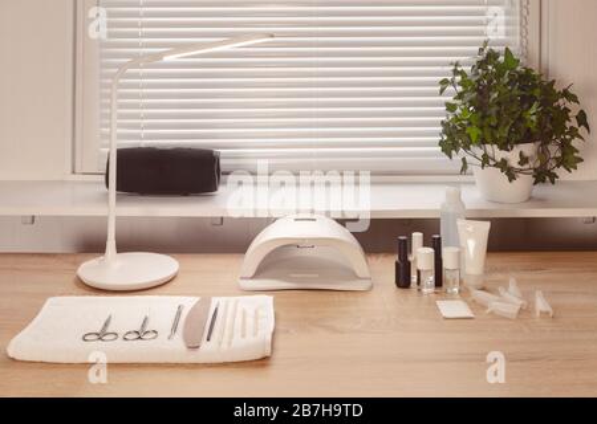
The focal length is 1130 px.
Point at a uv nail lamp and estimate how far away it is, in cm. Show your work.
Pixel: (305, 257)
Endpoints: (244, 257), (365, 257)
Apparent size = 365 − 244 = 121 px
Physical size ≈ 20.6 cm
Distance from the camera = focal length × physical size ÷ apparent size = 1130 × 20.6 ÷ 121 = 192.4 cm
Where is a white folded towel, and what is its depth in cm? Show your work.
Pixel: (130, 314)
Endpoints: (11, 341), (273, 325)
Apparent size = √((273 − 11)² + (341 − 325)²) = 262 px
Physical size ≈ 39.0 cm
Distance from the camera = focal length × physical size ÷ apparent size = 1130 × 39.0 ÷ 262 = 168.2 cm
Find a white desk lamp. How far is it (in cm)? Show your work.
Pixel: (141, 263)
Endpoints: (112, 289), (183, 48)
Apparent size = √((183 − 112)² + (289 − 48)²) = 251 px
Physical size ≈ 43.2 cm
Distance from the camera = focal length × physical size ÷ apparent size = 1130 × 43.2 ÷ 251 = 194.5 cm
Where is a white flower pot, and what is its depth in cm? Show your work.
Pixel: (500, 182)
Endpoints: (484, 198), (536, 149)
Apparent size = √((536 − 484)² + (198 − 149)²) = 71 px
Physical size ≈ 13.6 cm
Distance from the camera = focal length × physical size ÷ apparent size = 1130 × 13.6 ÷ 71 = 216.5 cm
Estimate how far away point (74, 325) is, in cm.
169.3
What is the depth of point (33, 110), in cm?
228.6
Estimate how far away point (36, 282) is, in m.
1.923
